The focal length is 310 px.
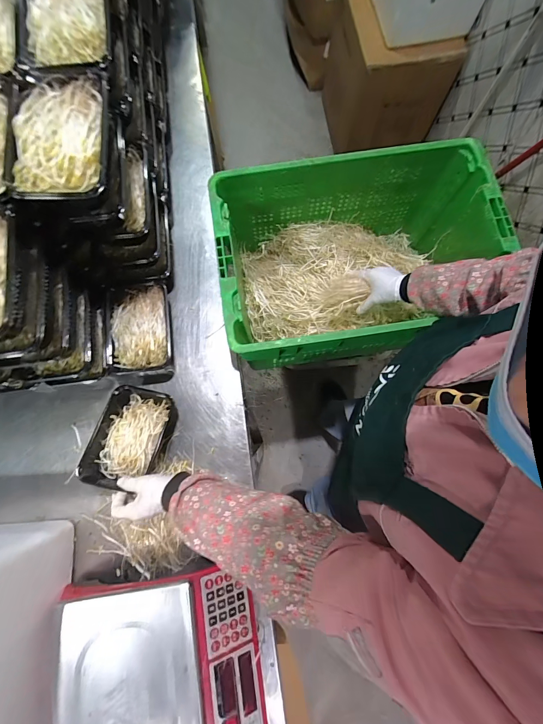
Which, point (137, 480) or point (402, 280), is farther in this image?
point (402, 280)

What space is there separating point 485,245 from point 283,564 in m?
0.75

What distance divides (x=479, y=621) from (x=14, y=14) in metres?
0.84

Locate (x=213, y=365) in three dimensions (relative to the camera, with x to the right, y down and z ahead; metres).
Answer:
(-0.122, 0.008, 0.668)

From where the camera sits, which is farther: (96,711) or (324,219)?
(324,219)

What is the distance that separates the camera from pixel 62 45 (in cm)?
43.8

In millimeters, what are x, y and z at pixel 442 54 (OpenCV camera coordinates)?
(664, -1192, 1217)

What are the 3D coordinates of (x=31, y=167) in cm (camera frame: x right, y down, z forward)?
(-30.6, -24.8, 40.1)

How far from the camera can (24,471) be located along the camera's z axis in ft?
2.08

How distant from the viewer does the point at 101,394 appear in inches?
26.12

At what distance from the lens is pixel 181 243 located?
72.0cm

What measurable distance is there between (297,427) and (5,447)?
103.3 cm

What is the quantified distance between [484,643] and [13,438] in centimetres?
79.7

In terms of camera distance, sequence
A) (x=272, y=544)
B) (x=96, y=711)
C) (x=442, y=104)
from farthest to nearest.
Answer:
(x=442, y=104) → (x=96, y=711) → (x=272, y=544)

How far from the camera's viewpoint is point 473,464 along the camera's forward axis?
0.23m

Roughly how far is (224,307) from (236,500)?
13.34 inches

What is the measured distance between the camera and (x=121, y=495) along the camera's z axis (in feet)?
1.75

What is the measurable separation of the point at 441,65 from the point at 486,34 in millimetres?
150

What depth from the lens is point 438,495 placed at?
25.0cm

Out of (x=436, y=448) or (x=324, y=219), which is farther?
(x=324, y=219)

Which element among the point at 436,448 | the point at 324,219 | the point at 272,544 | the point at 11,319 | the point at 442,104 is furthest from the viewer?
the point at 442,104

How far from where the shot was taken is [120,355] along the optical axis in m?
0.62

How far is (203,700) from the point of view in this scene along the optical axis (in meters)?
0.48
